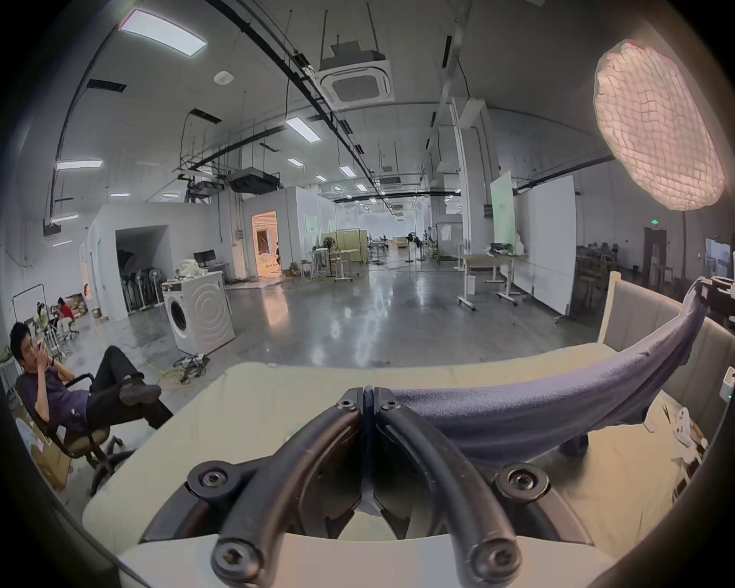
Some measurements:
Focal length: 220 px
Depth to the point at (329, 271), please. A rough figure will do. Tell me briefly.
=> The depth is 6.0 m.
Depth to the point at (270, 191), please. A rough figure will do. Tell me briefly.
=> The depth is 6.3 m.
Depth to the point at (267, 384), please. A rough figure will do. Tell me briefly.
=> The depth is 0.8 m.
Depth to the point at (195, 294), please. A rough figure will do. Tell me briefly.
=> The depth is 1.8 m.
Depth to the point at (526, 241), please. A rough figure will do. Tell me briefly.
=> The depth is 3.0 m.
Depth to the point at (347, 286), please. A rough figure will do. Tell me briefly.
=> The depth is 4.7 m.
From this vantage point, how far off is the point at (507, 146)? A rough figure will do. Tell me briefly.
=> The camera is 4.8 m from the point at (507, 146).
